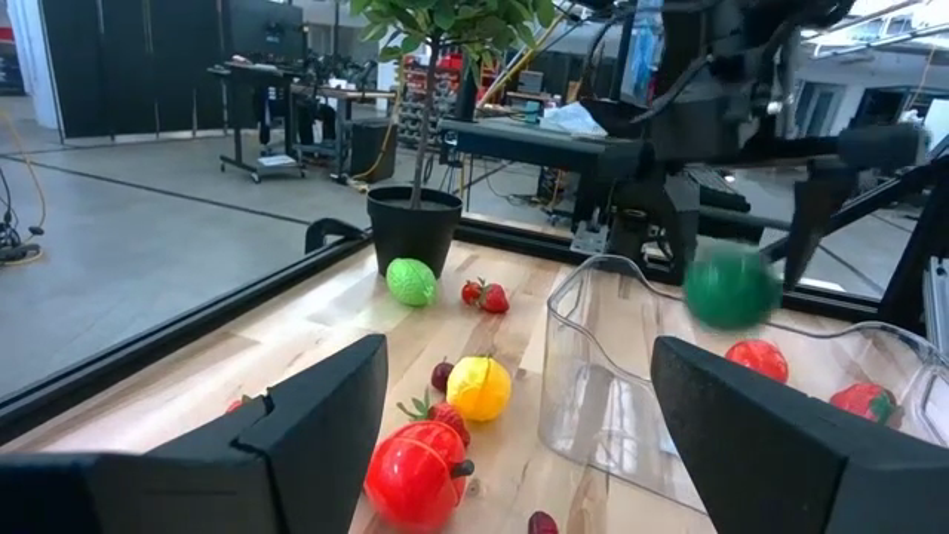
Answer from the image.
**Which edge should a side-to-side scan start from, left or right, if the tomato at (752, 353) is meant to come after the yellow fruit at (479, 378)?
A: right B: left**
B: left

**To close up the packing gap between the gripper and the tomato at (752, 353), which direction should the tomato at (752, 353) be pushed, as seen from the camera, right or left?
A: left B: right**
A: left

